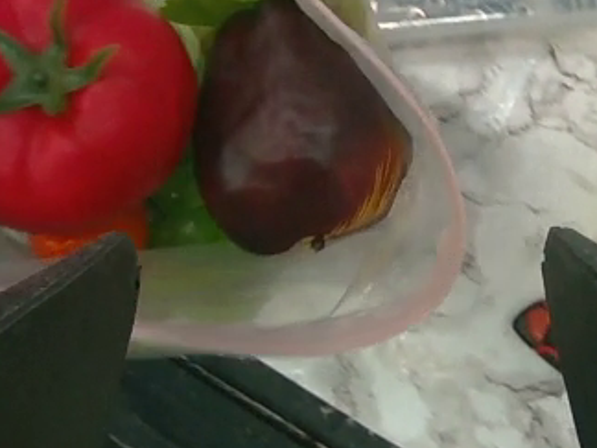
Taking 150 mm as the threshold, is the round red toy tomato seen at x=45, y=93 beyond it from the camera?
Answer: Yep.
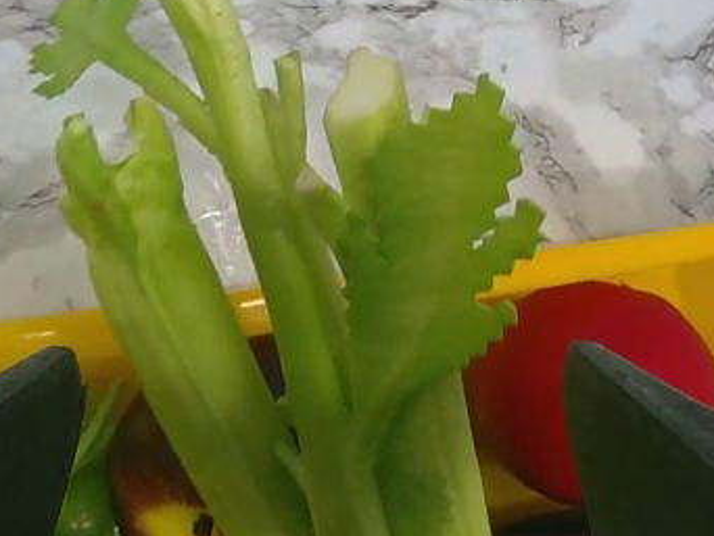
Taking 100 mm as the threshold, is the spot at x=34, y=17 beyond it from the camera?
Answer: Yep.
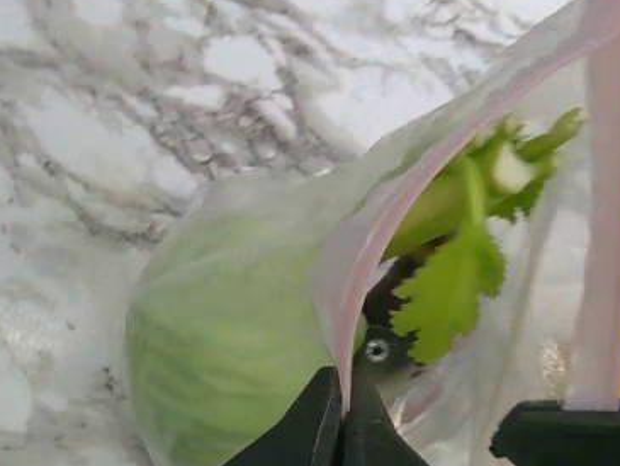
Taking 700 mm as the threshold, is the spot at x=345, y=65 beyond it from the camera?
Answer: Nope.
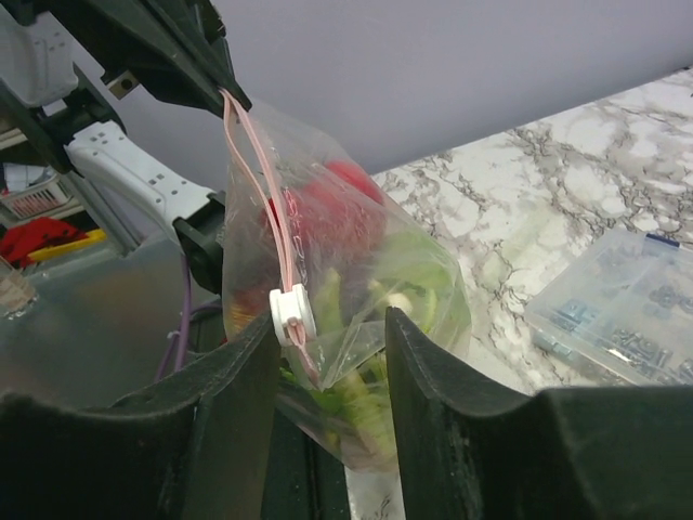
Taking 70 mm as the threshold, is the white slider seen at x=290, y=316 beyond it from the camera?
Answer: Yep.
